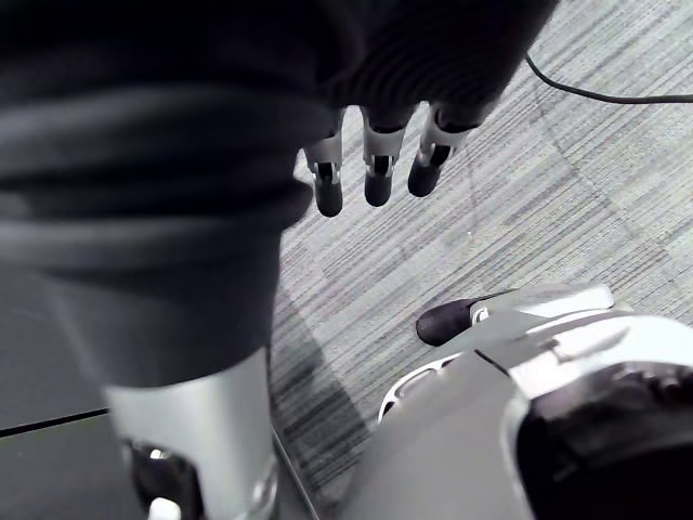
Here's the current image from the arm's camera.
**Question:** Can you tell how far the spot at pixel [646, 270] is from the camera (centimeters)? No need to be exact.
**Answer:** 50 cm.

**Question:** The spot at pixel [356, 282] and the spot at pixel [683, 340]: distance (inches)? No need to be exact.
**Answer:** 21 in.

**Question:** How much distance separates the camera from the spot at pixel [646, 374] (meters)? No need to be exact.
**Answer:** 0.13 m.

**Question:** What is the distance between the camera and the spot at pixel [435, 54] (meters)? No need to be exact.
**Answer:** 0.07 m.

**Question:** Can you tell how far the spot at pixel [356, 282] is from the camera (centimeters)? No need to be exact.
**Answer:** 65 cm.

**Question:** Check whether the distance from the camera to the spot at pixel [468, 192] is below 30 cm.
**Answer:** No.

